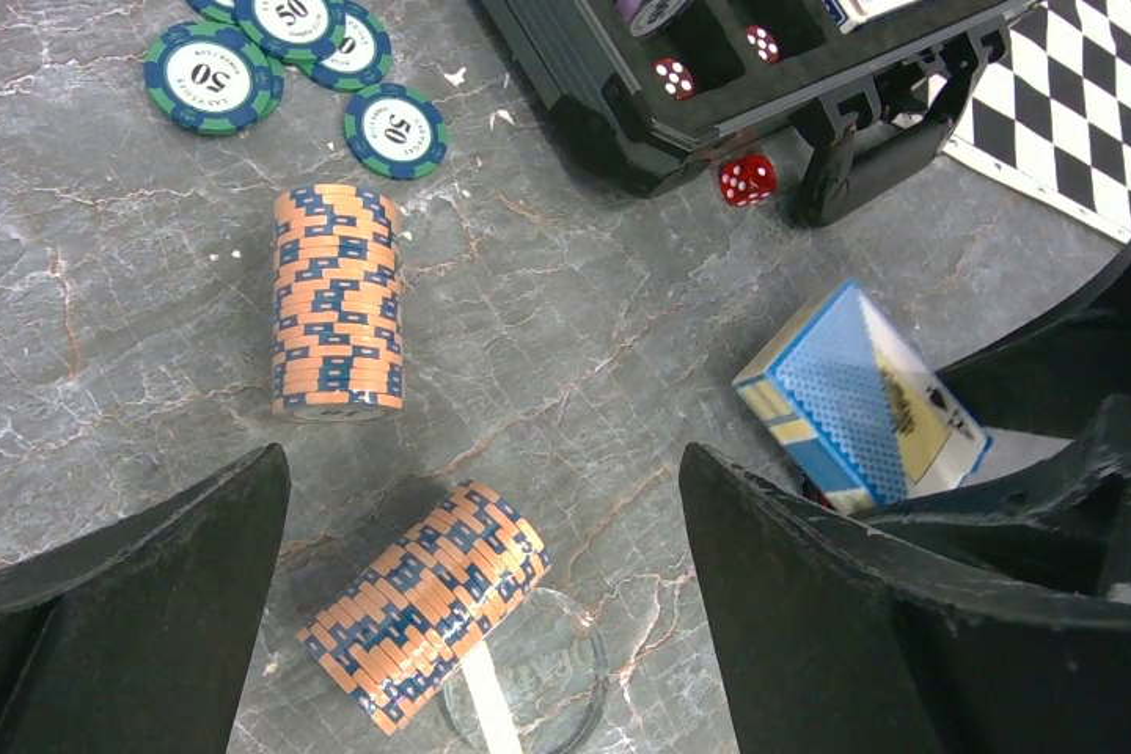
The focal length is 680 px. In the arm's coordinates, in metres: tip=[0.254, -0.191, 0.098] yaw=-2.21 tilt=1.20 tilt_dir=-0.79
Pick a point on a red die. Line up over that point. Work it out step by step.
Red die: pixel (748, 179)
Spot straight below the gripper: (394, 505)
Gap right in the picture: about 0.152 m
Gap up in the picture: about 0.148 m
Picture right, in the arm's axes = (cos(yaw), sin(yaw)) = (cos(-2.21), sin(-2.21)) = (-0.597, -0.803)
Picture up, in the arm's axes = (-sin(yaw), cos(yaw)) = (0.803, -0.597)
Move = gap right * picture right + gap up * picture up = 0.152 * (-0.597, -0.803) + 0.148 * (0.803, -0.597) = (0.028, -0.210) m
New position = tip + move = (0.254, -0.191) + (0.028, -0.210) = (0.282, -0.401) m
Distance to move = sqrt(0.028^2 + (-0.210)^2) = 0.212 m
Already lined up (within 0.02 m)? 0.212 >= 0.02, so no
